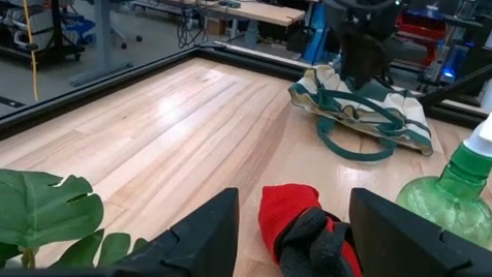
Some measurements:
For someone opposite the camera, to bring the green spray bottle near <441, 197> closer to the green handle strap near <327, 123>, should I say move it to your left or right?
Right.
Suppose the robot wants the green spray bottle near <441, 197> to leave its view as fast as possible. Should it rotate the camera left or right?
Left.
If you set aside whichever of the green spray bottle near <441, 197> and the green handle strap near <327, 123> is farther from the camera, is the green spray bottle near <441, 197> what remains?
Yes.
To touch the green spray bottle near <441, 197>, would the camera have to travel farther than the green handle strap near <327, 123> is from it?
No.
